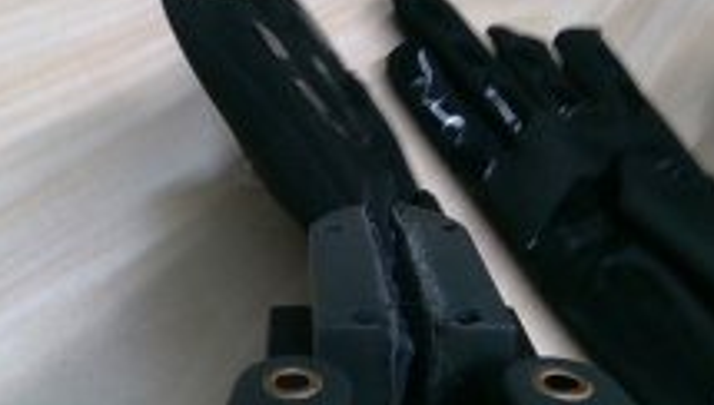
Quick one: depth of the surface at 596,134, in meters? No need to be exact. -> 0.24 m
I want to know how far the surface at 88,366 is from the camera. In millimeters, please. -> 155 mm
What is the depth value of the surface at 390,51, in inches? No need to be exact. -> 10 in
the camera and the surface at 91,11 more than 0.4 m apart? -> No
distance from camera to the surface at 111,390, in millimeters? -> 154 mm
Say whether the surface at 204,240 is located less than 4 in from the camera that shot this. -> No
